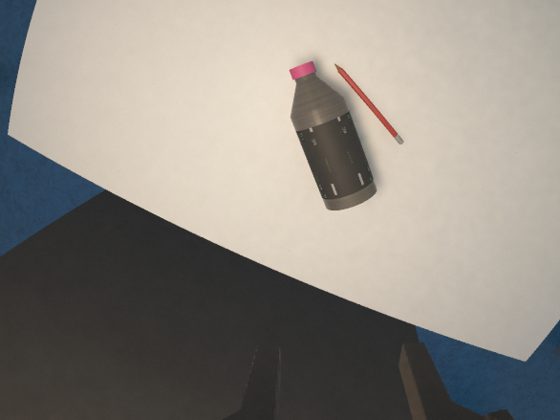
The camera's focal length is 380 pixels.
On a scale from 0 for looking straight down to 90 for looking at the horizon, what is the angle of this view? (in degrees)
23
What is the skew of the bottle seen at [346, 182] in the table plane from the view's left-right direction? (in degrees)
67
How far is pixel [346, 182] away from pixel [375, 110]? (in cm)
10.5
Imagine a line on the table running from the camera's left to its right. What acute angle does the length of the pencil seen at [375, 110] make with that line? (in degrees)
47
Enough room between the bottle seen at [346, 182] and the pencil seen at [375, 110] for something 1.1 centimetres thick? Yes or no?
yes
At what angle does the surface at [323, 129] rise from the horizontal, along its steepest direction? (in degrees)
1
